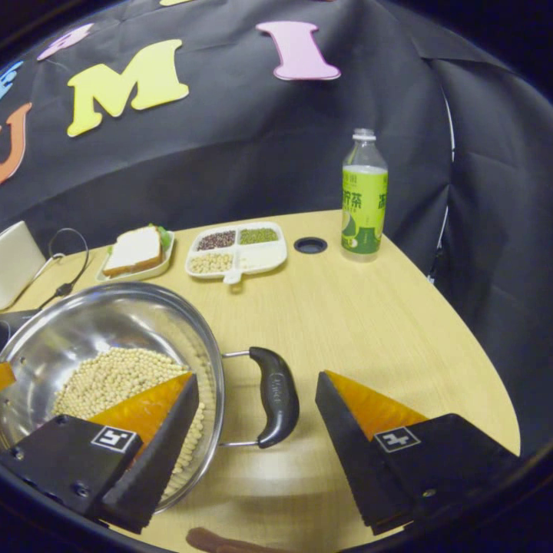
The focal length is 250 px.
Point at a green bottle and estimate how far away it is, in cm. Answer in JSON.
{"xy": [364, 166], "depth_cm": 25.7}
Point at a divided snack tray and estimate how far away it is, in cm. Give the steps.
Position in the image: (255, 258)
Edges: (186, 260), (286, 247)
Span in pixels = √((286 − 186)² + (260 − 247)²) = 101 px
True span ≈ 16.3 cm
Depth = focal length × true span ÷ span in pixels = 250 × 16.3 ÷ 101 = 40.3 cm
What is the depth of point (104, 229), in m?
0.608
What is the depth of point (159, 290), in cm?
22.8
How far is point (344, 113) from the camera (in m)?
0.463
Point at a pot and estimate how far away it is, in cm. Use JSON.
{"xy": [121, 313], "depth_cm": 24.5}
